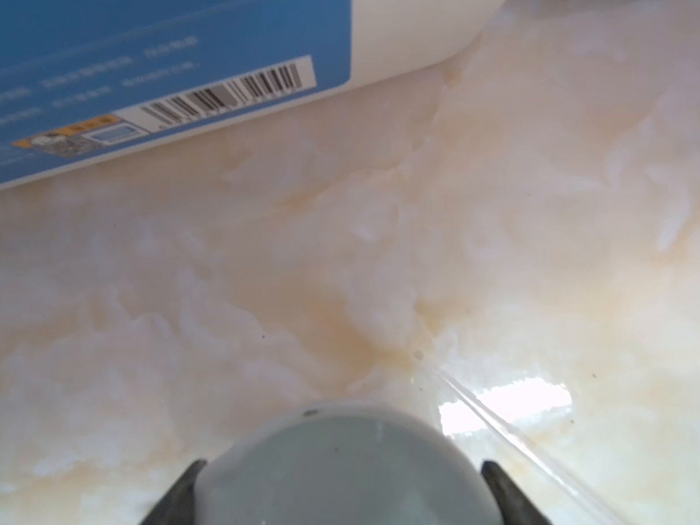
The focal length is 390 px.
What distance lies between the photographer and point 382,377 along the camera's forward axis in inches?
5.22

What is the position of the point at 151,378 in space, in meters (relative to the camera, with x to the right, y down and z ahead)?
(-0.069, 0.038, 0.133)

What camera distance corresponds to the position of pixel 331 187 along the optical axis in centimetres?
13.0

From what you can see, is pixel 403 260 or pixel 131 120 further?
pixel 403 260

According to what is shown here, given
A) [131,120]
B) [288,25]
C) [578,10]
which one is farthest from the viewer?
[578,10]

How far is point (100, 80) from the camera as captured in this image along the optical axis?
7.3cm

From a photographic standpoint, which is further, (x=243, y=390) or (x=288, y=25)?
(x=243, y=390)

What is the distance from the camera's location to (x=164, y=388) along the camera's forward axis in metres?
0.13

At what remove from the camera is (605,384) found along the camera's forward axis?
0.13 meters

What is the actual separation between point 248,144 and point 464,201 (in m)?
0.07

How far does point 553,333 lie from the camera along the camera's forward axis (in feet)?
0.43

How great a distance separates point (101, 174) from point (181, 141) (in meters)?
0.03

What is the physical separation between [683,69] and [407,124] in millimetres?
91

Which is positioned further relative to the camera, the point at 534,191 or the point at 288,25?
the point at 534,191

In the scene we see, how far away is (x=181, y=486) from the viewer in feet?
0.27

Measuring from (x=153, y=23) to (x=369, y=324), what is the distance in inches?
3.84

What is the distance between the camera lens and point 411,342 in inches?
5.20

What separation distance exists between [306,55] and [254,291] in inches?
2.88

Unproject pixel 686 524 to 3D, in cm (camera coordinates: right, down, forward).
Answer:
(11.4, 8.3, 13.4)

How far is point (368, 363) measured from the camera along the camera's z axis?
0.434ft

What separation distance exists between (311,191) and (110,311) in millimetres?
80

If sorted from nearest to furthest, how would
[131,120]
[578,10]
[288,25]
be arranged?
1. [288,25]
2. [131,120]
3. [578,10]

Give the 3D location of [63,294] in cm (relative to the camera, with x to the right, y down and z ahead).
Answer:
(-10.0, 1.0, 13.2)
